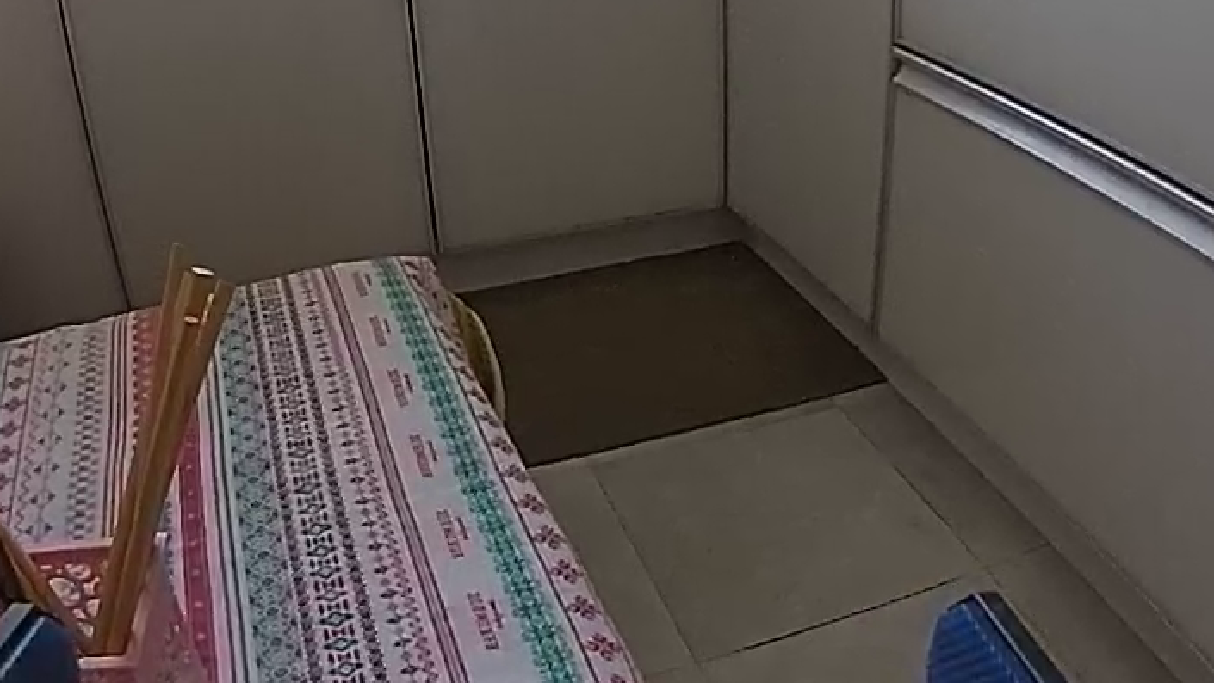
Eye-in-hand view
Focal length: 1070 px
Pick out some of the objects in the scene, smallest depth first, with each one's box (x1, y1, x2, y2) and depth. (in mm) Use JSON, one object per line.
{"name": "wooden chopstick", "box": [96, 274, 234, 654], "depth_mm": 392}
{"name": "brown floor mat", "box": [463, 244, 878, 465], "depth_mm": 1256}

